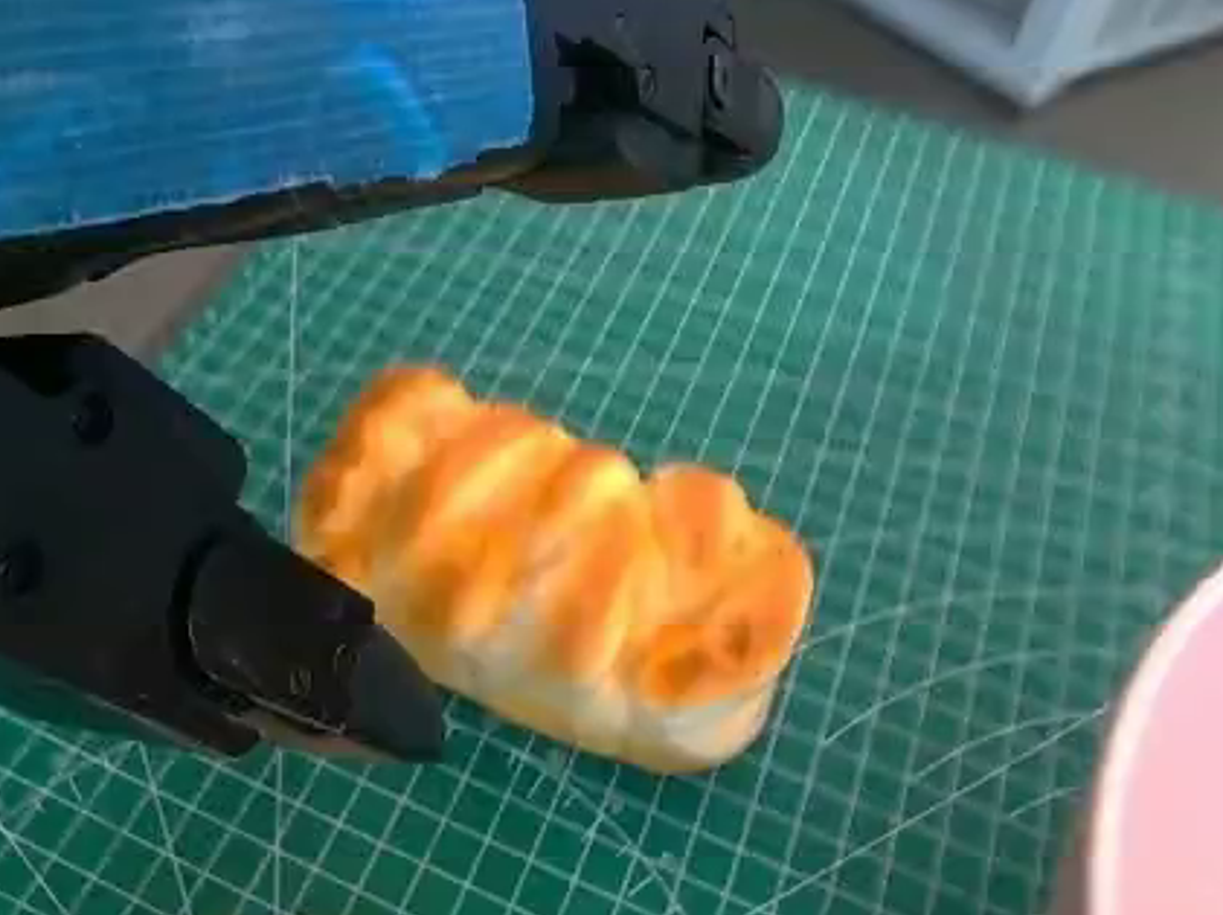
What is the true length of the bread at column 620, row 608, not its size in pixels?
The length of the bread at column 620, row 608 is about 0.102 m.
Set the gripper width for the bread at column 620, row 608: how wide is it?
The bread at column 620, row 608 is approximately 0.056 m in width.
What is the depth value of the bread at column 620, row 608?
In camera coordinates, the bread at column 620, row 608 has a depth of 0.213 m.
